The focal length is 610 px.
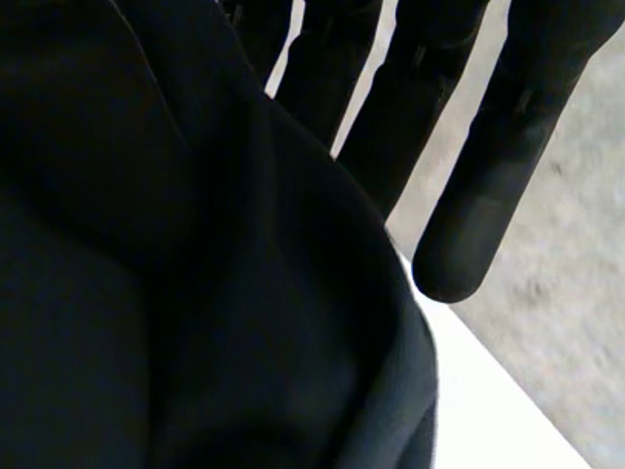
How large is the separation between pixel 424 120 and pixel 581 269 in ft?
1.712

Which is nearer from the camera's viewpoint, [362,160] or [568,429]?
[362,160]

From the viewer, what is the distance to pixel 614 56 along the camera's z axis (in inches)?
22.39

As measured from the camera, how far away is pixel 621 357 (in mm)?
595

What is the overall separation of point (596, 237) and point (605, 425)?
0.188 meters

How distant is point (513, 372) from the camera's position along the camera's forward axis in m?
0.642

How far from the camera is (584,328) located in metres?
0.606

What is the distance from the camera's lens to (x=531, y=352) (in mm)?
632

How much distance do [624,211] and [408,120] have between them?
51.4 cm

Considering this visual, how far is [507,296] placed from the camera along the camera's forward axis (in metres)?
0.636

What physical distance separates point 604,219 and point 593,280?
2.33 inches

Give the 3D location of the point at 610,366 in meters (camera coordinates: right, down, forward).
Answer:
(0.286, 0.129, 0.600)

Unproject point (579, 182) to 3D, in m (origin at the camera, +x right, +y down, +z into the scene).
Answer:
(0.248, -0.048, 0.593)

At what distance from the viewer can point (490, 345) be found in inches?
25.55

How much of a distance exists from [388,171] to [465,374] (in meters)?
0.453

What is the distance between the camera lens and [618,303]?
0.590 m

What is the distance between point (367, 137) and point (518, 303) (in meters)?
0.540

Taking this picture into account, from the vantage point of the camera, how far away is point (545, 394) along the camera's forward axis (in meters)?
0.631

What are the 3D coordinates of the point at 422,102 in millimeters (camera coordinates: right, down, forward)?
(23, -28, 135)
